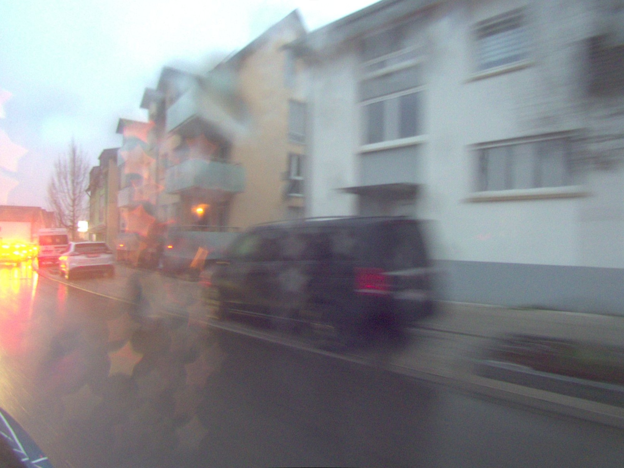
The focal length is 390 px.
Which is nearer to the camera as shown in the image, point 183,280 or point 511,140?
point 511,140

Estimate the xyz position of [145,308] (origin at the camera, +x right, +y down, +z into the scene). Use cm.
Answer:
(-937, 407, 2203)

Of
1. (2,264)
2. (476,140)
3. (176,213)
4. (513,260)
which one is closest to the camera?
(513,260)

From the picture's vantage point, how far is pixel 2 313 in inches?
354

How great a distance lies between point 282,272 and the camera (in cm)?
612

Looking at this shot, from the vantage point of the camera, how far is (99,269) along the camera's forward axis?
17.5m

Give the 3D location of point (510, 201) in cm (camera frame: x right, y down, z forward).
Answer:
(432, -68, 841)

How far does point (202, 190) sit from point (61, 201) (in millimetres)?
11069

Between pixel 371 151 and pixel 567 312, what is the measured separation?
5962 millimetres

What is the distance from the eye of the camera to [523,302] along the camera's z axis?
26.9 feet

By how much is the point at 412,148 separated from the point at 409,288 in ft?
18.5

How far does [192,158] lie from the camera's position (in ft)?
51.6

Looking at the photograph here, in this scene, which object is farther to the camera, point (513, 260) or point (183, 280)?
point (183, 280)

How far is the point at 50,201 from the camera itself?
70.0 ft

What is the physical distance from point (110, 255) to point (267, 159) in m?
8.50

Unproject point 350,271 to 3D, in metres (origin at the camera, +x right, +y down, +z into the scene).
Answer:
(0.51, 0.48, 5.12)

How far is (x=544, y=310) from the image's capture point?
789cm

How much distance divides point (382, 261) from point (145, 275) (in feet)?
56.9

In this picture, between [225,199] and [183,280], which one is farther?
[225,199]

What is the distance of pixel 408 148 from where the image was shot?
1017cm

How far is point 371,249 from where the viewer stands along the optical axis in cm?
498

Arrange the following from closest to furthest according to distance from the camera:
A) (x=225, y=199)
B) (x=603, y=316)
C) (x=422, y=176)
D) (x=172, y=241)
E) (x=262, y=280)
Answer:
(x=262, y=280) < (x=603, y=316) < (x=422, y=176) < (x=172, y=241) < (x=225, y=199)

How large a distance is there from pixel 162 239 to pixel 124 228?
39.7ft
